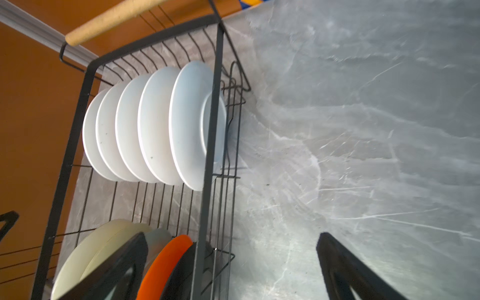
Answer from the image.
Prompt: Which vertical direction in the frame moves the gripper away from the orange plate at pixel (x=154, y=281)?
Response: up

Prompt: Which way, up or down in the image, would the orange plate at pixel (x=154, y=281) have to slide to end up at the rack at pixel (x=205, y=208)?
Response: up

Prompt: The rack at pixel (x=205, y=208) left of the jaws?
Response: yes

Prompt: Is the orange plate at pixel (x=154, y=281) hovering to the left of the claw?
Response: yes

